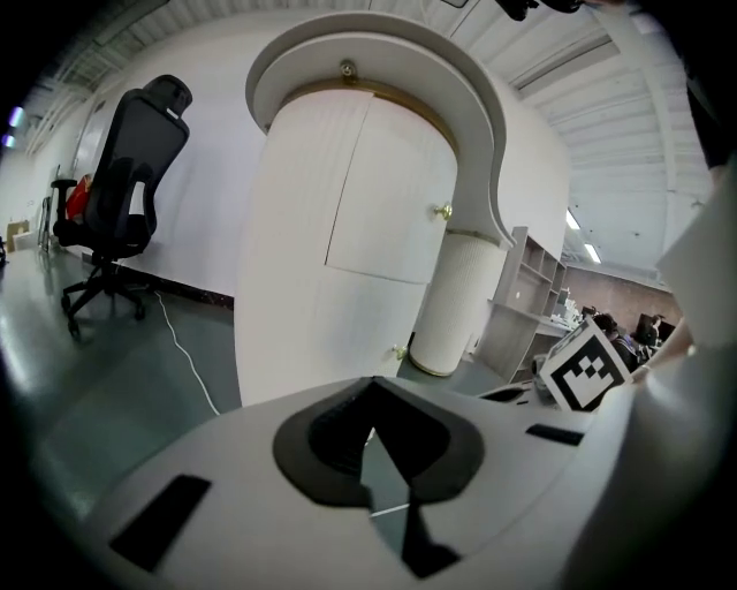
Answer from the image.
**Question:** Which is the far one, the spot at pixel (329, 286) or the spot at pixel (477, 357)?
**Answer:** spot at pixel (477, 357)

**Question:** Check whether the distance from the camera to the spot at pixel (508, 378) exceeds 50 cm.
**Answer:** yes

**Question:** Depth to the spot at pixel (425, 318), please. I need it in cm. No need to be exact. Leave out the unit.
**Answer:** 82

**Question:** I want to know how far the spot at pixel (329, 286) is from the spot at pixel (311, 311). I need it in cm. No need to be exact. Leave out the unit.
**Answer:** 4

**Question:** From this vantage point, how far off is the spot at pixel (311, 311) (cm)? No need to be exact. Leave out the unit.
**Answer:** 20

